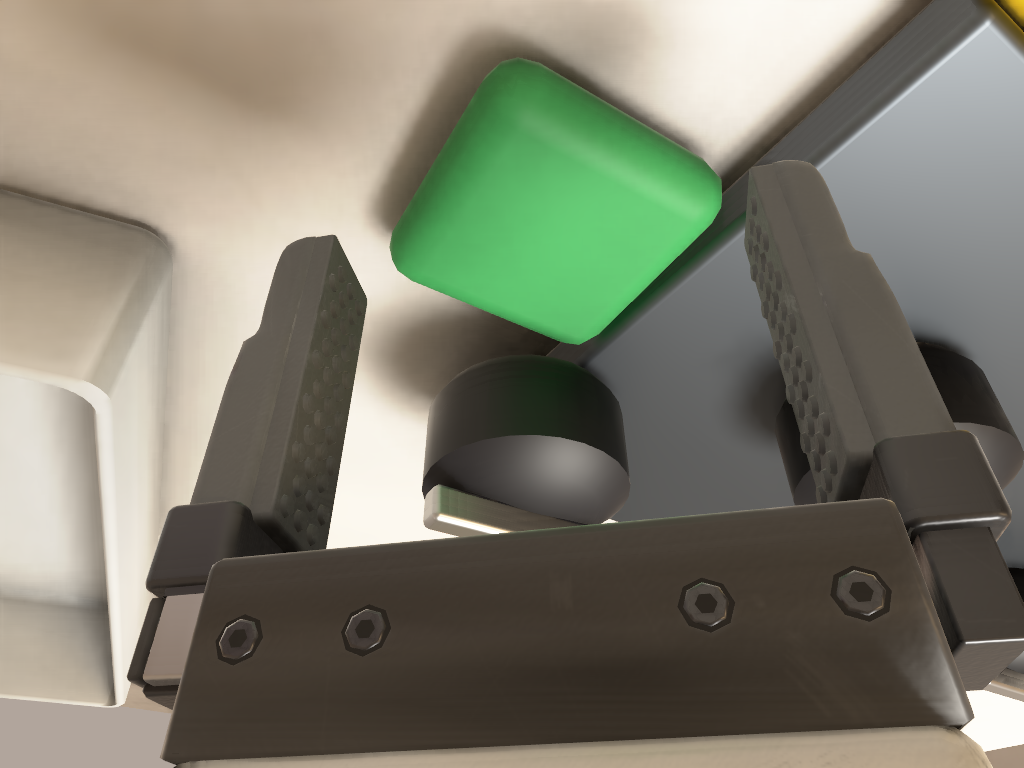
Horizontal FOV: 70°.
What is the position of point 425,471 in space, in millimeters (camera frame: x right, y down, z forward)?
(-23, 23, 191)

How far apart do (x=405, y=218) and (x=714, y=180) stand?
0.068 m

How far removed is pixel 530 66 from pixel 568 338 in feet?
0.227

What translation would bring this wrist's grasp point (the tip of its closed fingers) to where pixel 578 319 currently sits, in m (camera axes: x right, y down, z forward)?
(0.011, 0.010, 0.053)

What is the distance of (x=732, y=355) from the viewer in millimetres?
196

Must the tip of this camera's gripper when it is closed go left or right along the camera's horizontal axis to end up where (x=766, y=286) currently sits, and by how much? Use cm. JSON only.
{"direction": "right", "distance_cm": 3.4}

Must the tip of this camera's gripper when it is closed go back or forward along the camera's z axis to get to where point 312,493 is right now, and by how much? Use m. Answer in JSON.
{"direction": "back", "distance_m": 0.024}

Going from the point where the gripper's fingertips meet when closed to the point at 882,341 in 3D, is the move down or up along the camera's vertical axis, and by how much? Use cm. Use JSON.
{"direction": "down", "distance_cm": 2.0}

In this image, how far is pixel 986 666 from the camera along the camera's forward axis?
7.4cm

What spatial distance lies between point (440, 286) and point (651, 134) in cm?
5.8

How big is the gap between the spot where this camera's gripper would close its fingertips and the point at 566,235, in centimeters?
3.3

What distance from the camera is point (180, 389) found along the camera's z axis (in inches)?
9.11

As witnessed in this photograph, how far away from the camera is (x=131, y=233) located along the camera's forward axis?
0.175 m

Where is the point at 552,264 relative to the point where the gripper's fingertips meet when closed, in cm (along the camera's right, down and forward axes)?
(0.4, -0.2, 3.9)

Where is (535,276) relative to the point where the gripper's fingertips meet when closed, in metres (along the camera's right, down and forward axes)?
(0.000, 0.001, 0.041)

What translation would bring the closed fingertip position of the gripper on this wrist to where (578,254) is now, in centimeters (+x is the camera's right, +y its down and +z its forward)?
(1.0, -0.4, 3.6)

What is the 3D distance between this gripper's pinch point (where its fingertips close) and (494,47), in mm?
46

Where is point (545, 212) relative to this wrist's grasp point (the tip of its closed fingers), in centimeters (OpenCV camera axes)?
(0.2, -1.1, 2.7)

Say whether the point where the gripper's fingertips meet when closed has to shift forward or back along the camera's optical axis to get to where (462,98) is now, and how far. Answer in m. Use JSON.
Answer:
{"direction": "forward", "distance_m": 0.026}

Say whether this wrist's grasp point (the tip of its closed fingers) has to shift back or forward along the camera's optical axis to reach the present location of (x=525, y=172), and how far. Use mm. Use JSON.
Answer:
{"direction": "forward", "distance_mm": 19}
